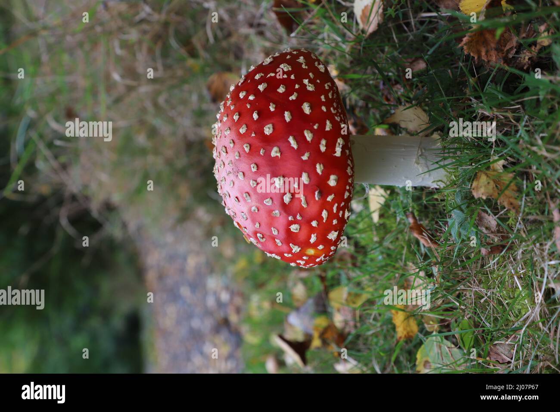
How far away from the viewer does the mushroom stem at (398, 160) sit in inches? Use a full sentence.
From the viewpoint of this photo, the mushroom stem at (398, 160) is 11in away.
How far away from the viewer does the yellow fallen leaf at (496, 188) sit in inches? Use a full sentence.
From the viewpoint of this photo, the yellow fallen leaf at (496, 188) is 10in away.
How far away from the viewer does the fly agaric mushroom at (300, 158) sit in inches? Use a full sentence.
From the viewpoint of this photo, the fly agaric mushroom at (300, 158) is 10in away.
